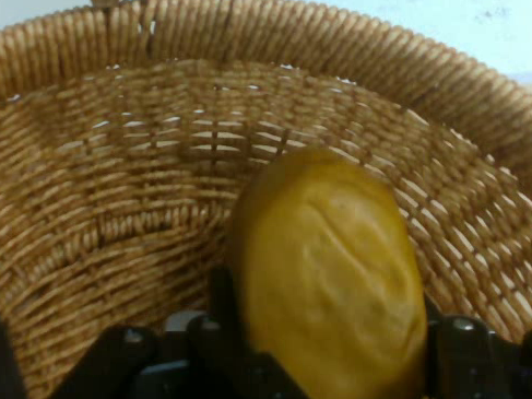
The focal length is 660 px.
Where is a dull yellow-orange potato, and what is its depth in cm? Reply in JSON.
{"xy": [327, 280], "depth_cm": 14.2}
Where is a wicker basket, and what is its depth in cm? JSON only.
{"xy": [56, 168], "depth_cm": 21.5}
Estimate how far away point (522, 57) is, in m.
0.268
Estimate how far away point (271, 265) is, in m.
0.147
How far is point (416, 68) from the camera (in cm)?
17.7
